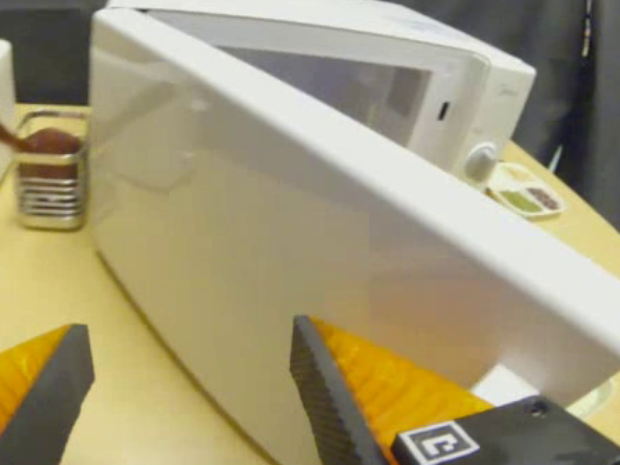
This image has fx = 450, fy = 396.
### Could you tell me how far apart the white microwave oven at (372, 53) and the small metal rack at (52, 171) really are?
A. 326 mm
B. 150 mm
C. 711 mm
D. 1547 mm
A

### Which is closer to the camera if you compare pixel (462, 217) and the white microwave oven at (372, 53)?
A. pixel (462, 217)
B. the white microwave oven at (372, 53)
A

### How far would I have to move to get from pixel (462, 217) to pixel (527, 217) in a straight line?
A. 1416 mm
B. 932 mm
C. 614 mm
C

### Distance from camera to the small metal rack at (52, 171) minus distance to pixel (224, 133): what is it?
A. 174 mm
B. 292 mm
A

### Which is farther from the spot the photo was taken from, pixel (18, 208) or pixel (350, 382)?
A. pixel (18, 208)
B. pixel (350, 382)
A

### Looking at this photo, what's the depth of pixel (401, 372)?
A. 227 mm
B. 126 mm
B

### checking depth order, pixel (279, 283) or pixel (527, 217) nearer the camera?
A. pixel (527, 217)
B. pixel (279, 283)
B

